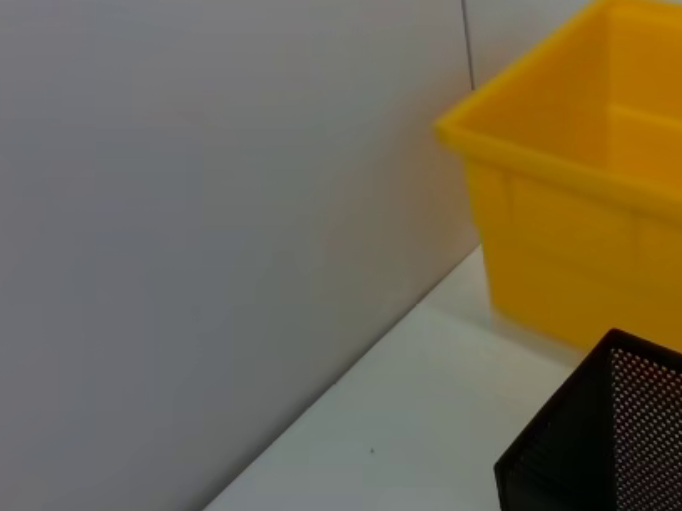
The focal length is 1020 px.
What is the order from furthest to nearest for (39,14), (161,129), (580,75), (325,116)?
(580,75) → (325,116) → (161,129) → (39,14)

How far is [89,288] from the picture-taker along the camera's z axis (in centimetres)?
36.9

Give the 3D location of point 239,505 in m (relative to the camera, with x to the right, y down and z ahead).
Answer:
(-0.044, 0.110, 0.449)

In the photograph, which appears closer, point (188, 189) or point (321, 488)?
point (188, 189)

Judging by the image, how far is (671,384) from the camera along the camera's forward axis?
1.096ft

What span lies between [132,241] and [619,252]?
0.639ft

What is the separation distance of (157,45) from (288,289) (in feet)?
0.441

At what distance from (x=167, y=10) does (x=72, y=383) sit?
0.137 metres

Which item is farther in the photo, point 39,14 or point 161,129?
point 161,129

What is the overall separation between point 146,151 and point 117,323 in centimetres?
6.5

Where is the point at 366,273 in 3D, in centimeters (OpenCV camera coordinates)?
(1.3, 0.9, 49.4)

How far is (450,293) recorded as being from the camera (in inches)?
21.09

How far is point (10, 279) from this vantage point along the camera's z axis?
34.3 cm

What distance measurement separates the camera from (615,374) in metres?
0.349

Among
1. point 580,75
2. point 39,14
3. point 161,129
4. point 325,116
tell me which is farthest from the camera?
point 580,75

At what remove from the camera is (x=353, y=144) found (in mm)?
456

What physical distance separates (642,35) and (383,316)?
19.0cm

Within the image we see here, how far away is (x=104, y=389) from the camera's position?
0.389m

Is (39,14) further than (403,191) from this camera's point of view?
No

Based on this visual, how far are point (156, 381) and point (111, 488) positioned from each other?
0.149ft

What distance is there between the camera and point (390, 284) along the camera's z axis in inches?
20.15

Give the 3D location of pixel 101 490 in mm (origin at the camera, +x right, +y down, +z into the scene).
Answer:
(-93, 92, 405)

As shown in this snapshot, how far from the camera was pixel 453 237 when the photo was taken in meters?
0.543
